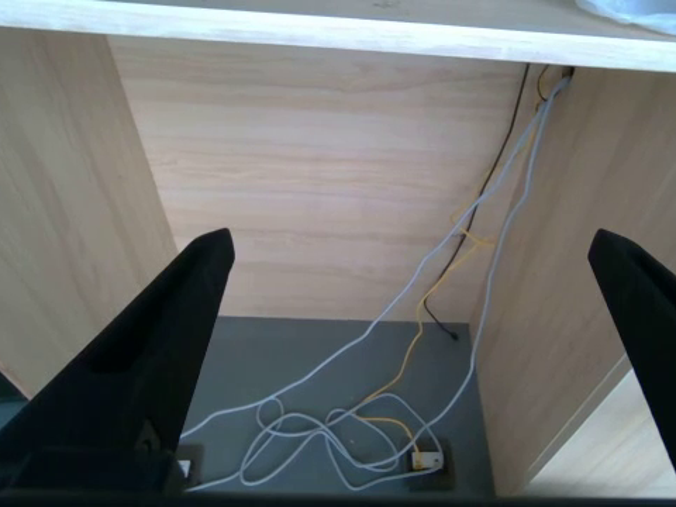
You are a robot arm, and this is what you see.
The nearer to the camera, of point (548, 330) and point (438, 323), is point (548, 330).
The distance between the camera and point (223, 445) comes out to 1.061m.
The camera is separated from point (462, 299) by 1.176m.
Out of point (438, 128) and point (406, 437), the one further from the camera is point (406, 437).
Along the camera's viewing axis, point (297, 72) is 0.809m out.
